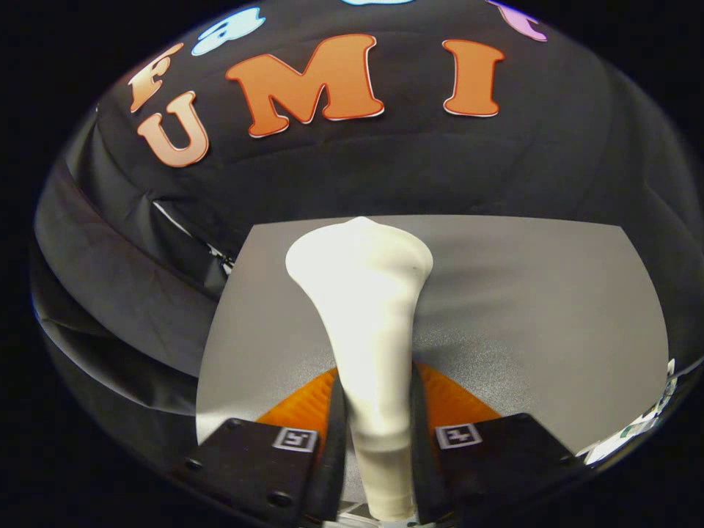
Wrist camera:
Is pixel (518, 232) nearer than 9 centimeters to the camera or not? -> no
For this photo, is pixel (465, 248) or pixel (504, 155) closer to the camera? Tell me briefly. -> Pixel (465, 248) is closer.
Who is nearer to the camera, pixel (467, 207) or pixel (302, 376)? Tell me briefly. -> Pixel (302, 376) is nearer the lens.
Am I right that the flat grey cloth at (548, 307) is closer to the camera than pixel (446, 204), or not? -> yes
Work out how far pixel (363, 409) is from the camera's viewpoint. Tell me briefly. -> The depth is 10.5 centimeters.
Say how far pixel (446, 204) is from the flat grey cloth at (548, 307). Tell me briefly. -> Close to 69.0 centimeters.
